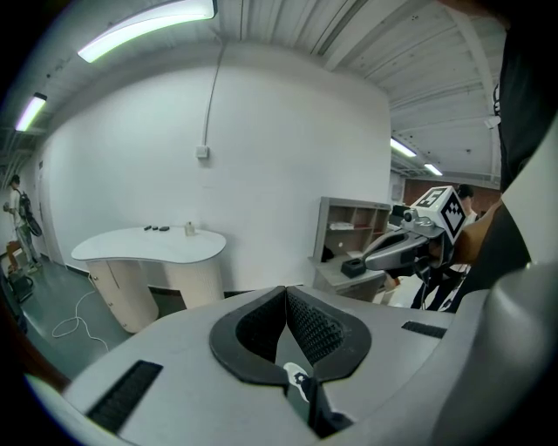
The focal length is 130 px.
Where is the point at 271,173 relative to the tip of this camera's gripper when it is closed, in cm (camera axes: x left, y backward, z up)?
(8.4, -90.3, 44.7)

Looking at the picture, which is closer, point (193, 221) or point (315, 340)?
point (315, 340)

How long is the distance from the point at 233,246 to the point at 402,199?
214.05 inches

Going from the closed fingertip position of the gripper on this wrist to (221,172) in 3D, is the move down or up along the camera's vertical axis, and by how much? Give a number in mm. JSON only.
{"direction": "up", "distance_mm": 445}

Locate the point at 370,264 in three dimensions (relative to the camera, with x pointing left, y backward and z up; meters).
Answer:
(-0.142, -0.180, -0.066)

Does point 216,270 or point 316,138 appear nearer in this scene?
point 216,270

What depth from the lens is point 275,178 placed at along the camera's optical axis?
1030 millimetres

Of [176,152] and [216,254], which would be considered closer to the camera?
[216,254]

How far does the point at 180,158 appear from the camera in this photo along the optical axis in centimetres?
81.7

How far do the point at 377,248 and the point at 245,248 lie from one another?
1.070 metres

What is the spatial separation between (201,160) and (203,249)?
2.243ft

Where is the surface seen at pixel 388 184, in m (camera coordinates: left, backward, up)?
(-1.317, -1.322, 0.476)

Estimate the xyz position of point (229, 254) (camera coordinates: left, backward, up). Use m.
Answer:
(0.460, -1.117, -0.287)

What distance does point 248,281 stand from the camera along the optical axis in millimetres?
1236

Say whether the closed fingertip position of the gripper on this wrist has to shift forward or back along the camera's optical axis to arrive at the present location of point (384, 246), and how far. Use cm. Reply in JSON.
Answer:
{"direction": "forward", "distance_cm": 9.0}

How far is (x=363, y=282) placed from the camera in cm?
103.3

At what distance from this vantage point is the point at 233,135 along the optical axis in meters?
0.866

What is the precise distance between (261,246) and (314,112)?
1.291 meters

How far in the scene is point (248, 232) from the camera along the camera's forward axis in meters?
1.099

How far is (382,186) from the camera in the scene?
1307 millimetres

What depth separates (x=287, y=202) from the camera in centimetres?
110.7

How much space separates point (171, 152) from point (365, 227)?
1.916 meters

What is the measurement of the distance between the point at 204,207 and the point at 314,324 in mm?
1111

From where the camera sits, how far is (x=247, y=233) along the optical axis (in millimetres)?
1102

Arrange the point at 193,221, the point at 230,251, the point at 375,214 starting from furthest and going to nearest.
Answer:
1. the point at 375,214
2. the point at 230,251
3. the point at 193,221

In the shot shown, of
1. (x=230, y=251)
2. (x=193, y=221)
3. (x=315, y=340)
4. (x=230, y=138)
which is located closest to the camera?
(x=315, y=340)

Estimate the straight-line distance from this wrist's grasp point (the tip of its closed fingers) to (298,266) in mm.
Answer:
1283
